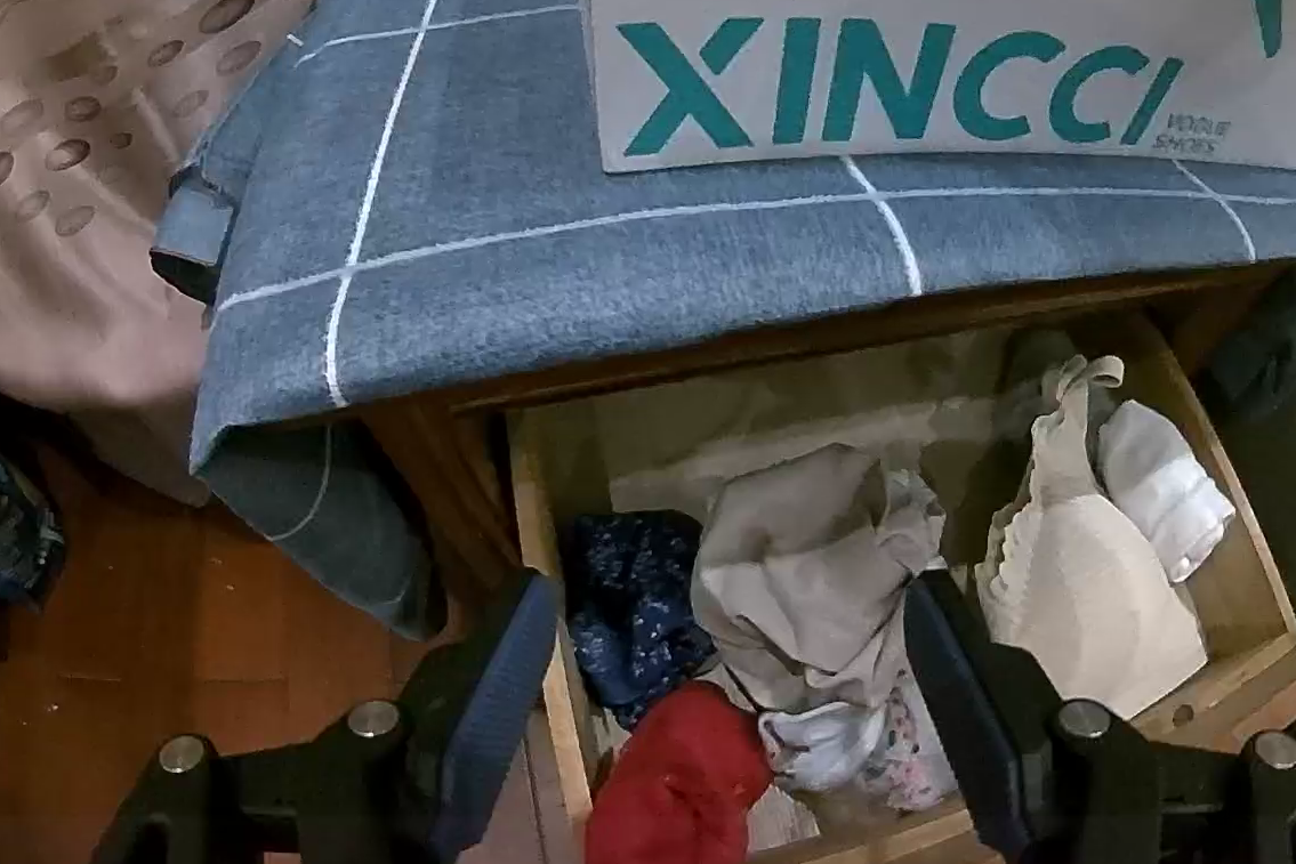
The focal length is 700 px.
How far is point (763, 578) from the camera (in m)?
0.27
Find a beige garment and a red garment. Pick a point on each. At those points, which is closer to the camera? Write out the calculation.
Beige garment: at (811, 547), depth ≈ 27.6 cm
Red garment: at (666, 825), depth ≈ 18.7 cm
Depths: 18.7 < 27.6
Closer to the camera: red garment
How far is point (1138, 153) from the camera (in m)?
0.20
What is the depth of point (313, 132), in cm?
18.2
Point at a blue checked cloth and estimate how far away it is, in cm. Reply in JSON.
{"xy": [399, 217], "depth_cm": 16.1}
